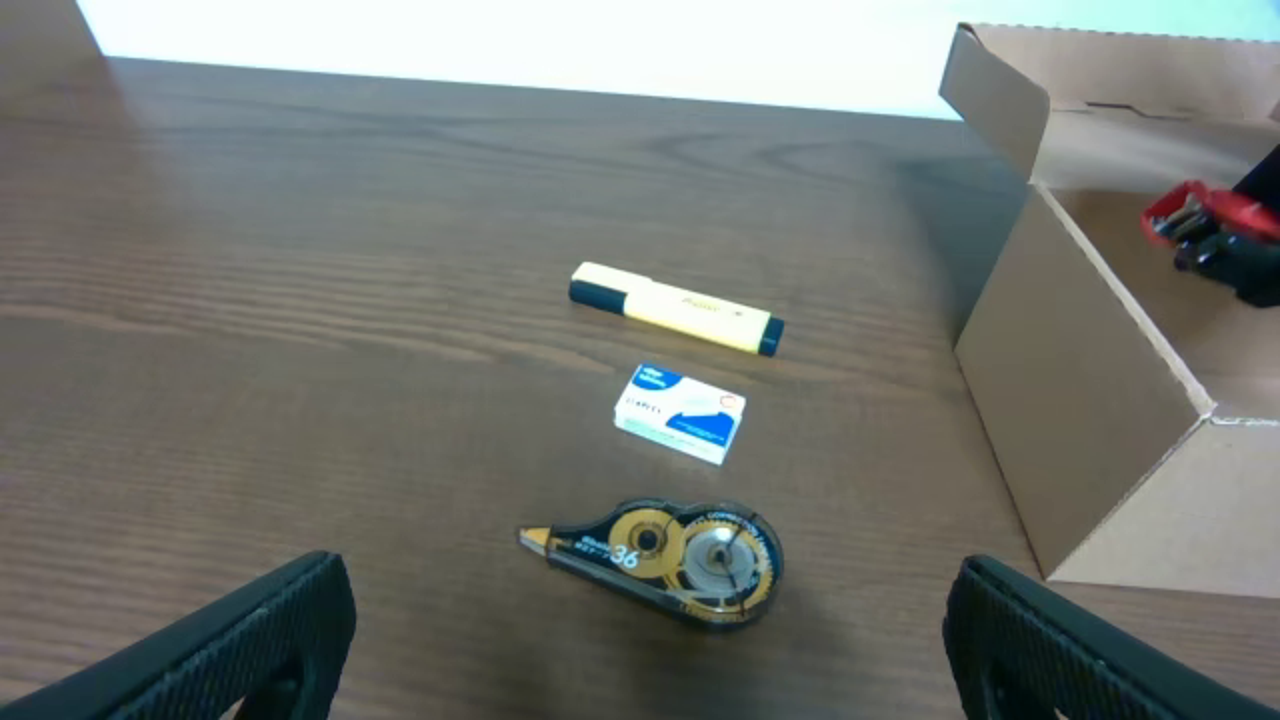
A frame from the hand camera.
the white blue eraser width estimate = 3.2 cm.
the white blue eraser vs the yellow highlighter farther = The yellow highlighter.
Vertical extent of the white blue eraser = 1.7 cm.
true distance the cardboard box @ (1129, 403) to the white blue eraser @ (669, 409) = 17.0 cm.
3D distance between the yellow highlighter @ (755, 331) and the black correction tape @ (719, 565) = 13.4 cm.
